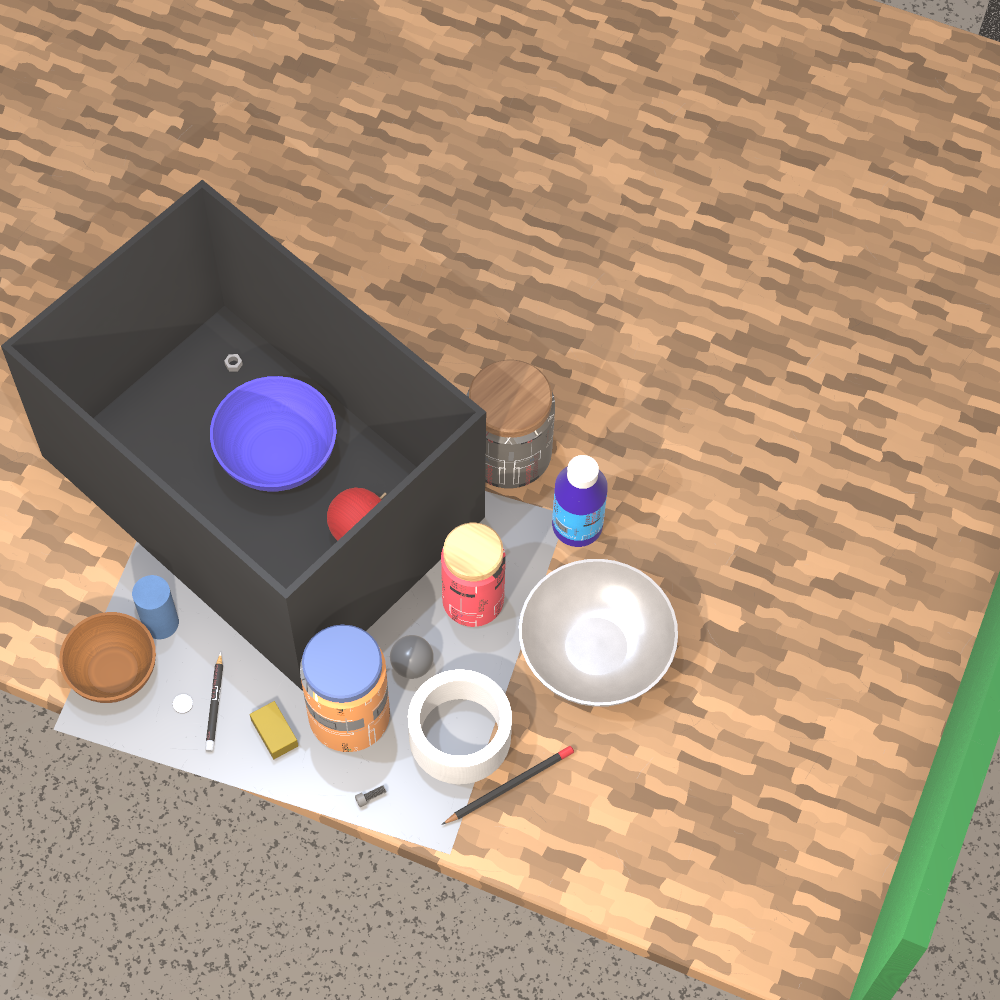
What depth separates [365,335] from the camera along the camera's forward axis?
6.774ft

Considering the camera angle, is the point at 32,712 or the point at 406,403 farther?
the point at 32,712

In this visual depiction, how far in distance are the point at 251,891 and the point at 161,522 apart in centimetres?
105.2

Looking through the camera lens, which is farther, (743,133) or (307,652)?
(743,133)

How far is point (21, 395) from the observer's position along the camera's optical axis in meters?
2.100

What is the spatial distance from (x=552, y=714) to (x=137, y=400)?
550 mm

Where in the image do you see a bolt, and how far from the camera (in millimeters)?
(369, 795), 2050 millimeters

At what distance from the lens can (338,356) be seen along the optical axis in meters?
2.157

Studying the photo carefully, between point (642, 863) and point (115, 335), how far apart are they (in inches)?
29.04

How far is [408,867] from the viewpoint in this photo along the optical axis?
298.1 centimetres

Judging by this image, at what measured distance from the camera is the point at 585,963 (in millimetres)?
2923

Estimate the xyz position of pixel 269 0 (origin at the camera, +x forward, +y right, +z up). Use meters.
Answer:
(2.491, -0.266, 0.577)

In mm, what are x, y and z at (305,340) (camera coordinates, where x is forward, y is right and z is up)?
(2194, -198, 162)

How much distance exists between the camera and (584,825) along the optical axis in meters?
2.048

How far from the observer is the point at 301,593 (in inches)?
75.99

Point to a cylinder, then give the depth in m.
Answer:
(155, 606), 2.065 m

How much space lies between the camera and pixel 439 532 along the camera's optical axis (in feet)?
6.938

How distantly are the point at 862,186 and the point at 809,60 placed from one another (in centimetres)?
18.0
